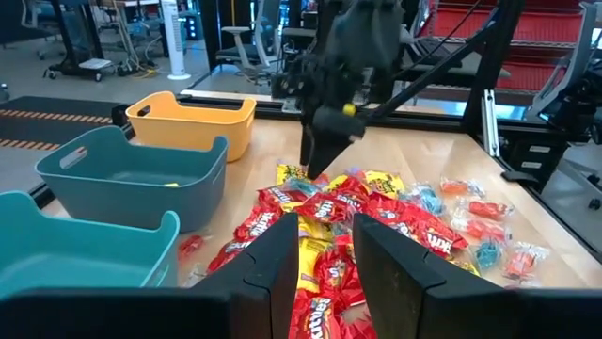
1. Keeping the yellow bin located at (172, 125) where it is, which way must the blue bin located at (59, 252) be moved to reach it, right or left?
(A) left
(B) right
B
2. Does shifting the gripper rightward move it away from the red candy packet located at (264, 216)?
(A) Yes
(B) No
A
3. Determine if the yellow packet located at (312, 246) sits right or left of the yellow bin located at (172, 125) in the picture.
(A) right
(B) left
A
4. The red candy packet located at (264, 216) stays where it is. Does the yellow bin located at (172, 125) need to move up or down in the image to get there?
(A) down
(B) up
A
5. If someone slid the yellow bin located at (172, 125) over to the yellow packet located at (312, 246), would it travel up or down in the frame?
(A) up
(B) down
B
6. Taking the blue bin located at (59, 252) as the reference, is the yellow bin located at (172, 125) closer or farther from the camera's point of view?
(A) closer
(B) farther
B
